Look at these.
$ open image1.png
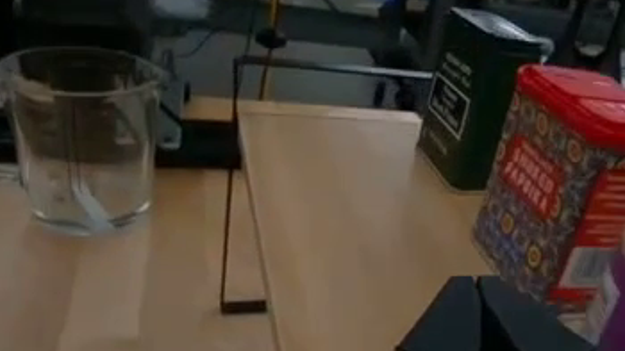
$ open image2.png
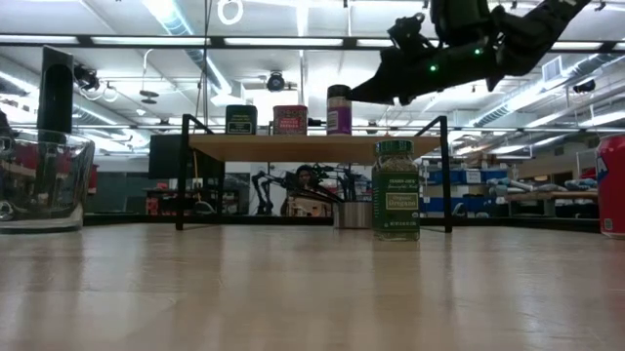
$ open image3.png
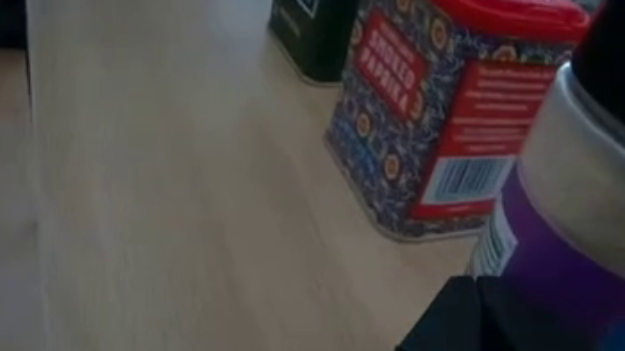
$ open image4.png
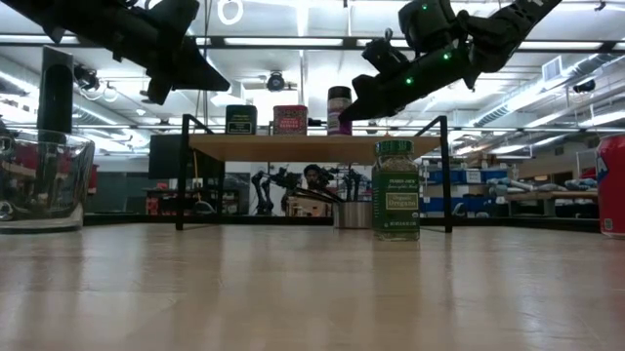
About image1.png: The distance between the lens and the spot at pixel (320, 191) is 11.2 inches.
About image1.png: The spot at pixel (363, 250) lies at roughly 9.5 inches from the camera.
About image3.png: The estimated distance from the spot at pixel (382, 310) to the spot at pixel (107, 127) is 4.4 inches.
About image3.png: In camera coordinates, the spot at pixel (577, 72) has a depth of 3.9 inches.
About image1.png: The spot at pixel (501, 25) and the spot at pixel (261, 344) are 10.1 inches apart.
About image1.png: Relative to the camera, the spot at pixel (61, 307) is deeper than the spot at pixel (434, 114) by 3.7 inches.
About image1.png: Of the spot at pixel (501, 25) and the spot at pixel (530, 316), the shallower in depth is the spot at pixel (530, 316).
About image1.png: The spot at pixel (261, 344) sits 15.8 inches from the camera.
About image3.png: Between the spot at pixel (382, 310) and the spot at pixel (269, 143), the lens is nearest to the spot at pixel (382, 310).
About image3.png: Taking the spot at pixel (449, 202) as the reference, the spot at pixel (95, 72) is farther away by 1.8 inches.
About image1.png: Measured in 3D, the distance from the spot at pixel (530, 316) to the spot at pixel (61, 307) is 15.6 inches.
